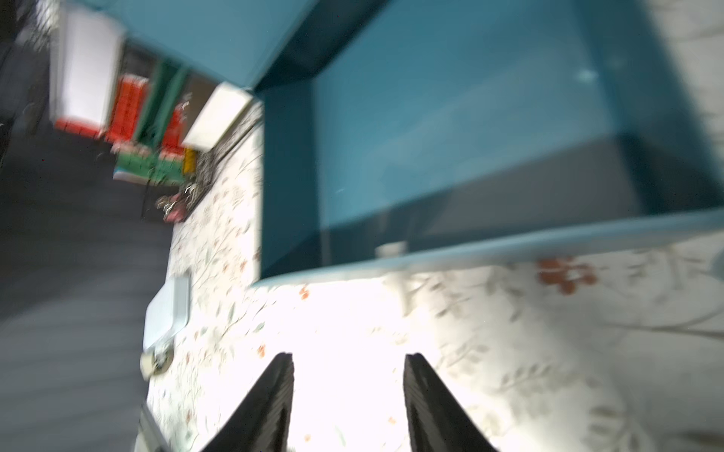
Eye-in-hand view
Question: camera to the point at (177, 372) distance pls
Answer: Somewhere near 44.7 cm.

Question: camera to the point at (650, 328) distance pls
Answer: Somewhere near 9.0 cm.

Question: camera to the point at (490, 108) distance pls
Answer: Somewhere near 13.6 cm.

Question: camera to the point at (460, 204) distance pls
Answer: Somewhere near 14.2 cm.

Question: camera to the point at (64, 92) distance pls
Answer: Somewhere near 28.8 cm.

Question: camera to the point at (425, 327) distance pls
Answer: Somewhere near 14.7 cm.

